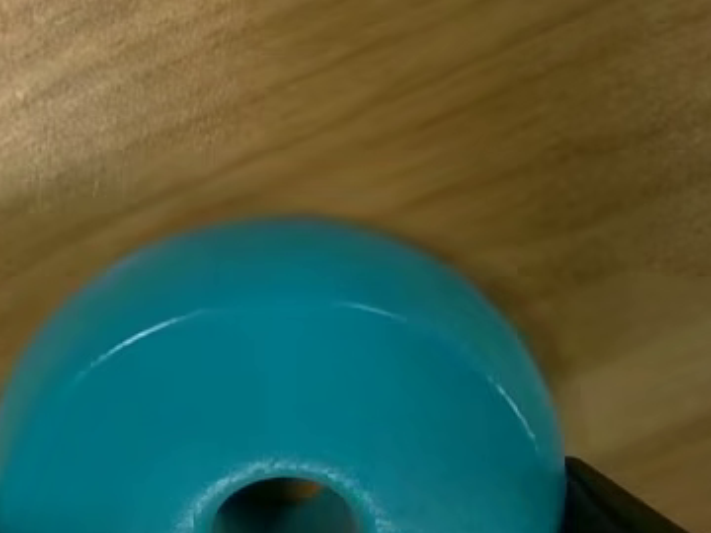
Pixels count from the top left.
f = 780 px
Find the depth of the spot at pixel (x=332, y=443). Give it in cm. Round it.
Its depth is about 8 centimetres.
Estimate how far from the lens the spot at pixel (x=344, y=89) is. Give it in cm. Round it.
Looks like 8 centimetres.
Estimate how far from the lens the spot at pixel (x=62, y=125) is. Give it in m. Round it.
The depth is 0.08 metres.
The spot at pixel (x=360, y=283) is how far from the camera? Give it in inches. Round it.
Approximately 3 inches.
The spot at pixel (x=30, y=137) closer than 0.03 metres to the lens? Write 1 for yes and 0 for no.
0
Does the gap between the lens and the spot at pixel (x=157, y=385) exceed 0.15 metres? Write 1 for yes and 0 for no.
0
